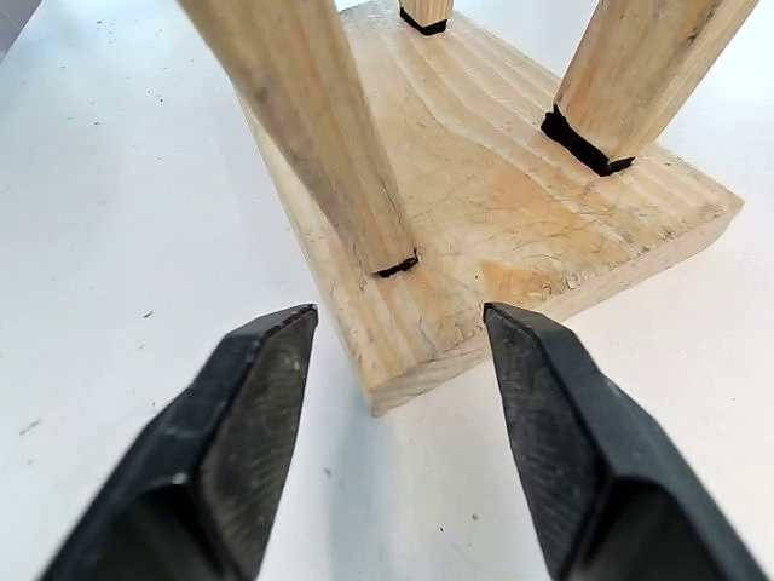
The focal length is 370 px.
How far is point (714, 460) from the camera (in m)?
0.10
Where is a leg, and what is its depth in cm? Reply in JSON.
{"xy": [296, 57], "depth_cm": 6.5}
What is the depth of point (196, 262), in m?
0.17
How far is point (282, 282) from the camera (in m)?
0.15
